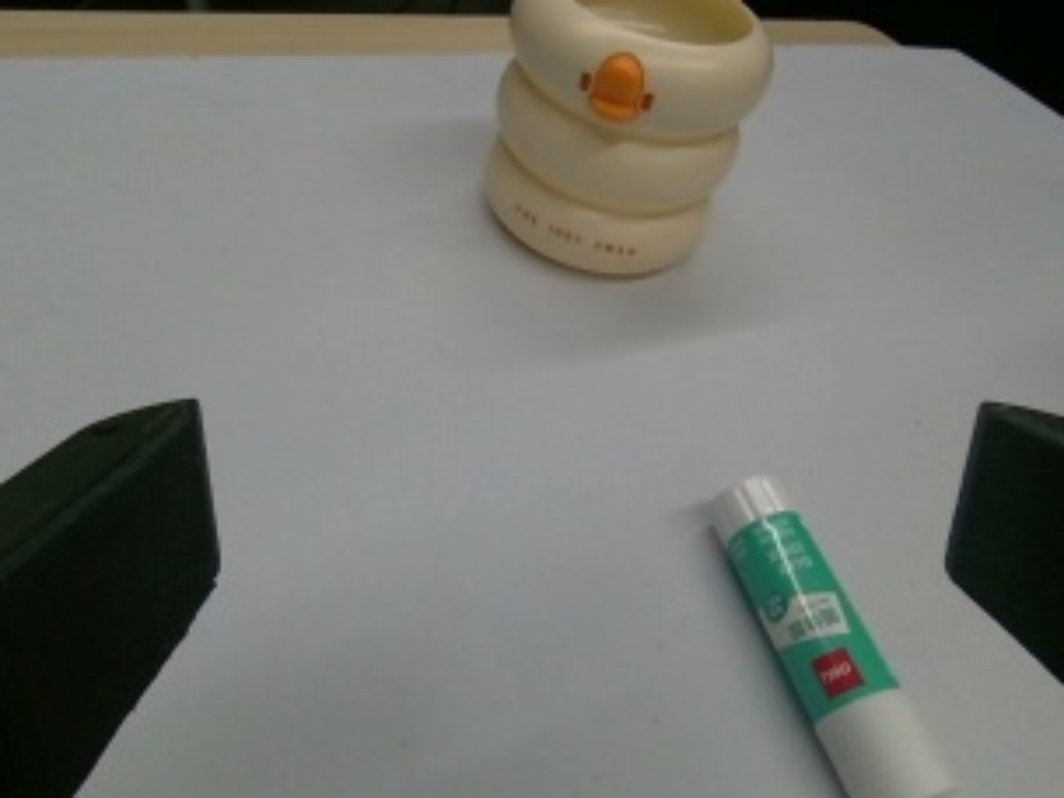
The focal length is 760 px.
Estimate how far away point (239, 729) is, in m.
0.184
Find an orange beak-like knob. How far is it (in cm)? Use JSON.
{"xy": [617, 85], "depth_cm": 25.9}
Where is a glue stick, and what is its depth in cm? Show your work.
Location: (831, 645)
Edges: (783, 668), (867, 625)
Size in pixels = sqrt((867 - 783)**2 + (668 - 625)**2) = 94 px
True size ~ 2.6 cm
Depth = focal length * true size / size in pixels = 760 * 2.6 / 94 = 21.0 cm
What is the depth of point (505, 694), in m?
0.203
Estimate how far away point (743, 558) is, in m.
0.229
